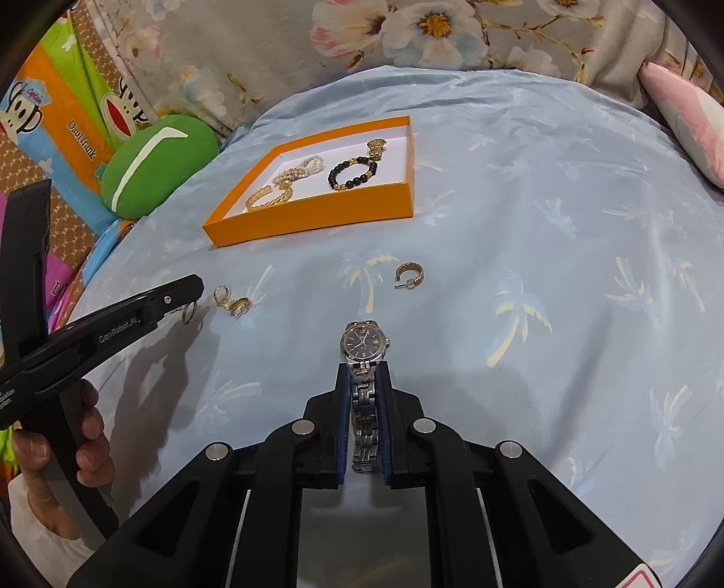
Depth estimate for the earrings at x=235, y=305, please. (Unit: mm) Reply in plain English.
Around 202 millimetres.
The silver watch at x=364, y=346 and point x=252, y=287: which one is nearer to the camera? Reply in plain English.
The closer one is the silver watch at x=364, y=346.
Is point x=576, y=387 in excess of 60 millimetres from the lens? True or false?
True.
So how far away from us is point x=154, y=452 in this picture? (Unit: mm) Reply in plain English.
It's about 138 millimetres away.
